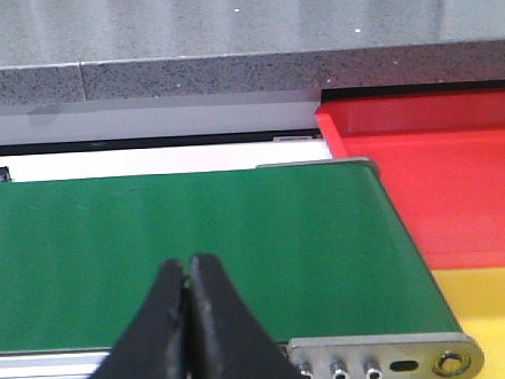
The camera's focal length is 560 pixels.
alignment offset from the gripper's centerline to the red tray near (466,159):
23.8 centimeters to the right, 11.3 centimeters down
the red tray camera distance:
49.4 centimeters
